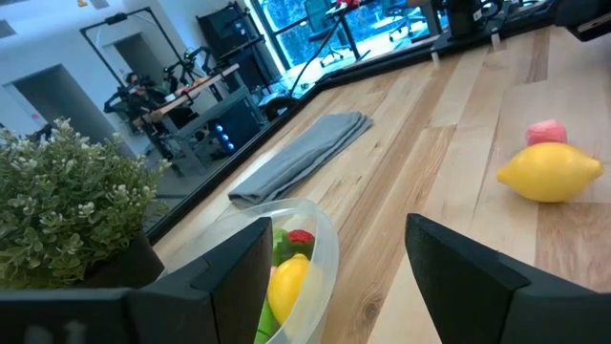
Q: What would it take, sideways and vertically, for the arm to point at the tupperware @ (305,250), in inches? Return JSON. Use signs: + is left and down.
A: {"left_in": 0.5, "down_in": 3.8}
Q: remaining TCP advance to the tupperware @ (305,250), in inches? Return JSON.
A: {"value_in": 5.2}
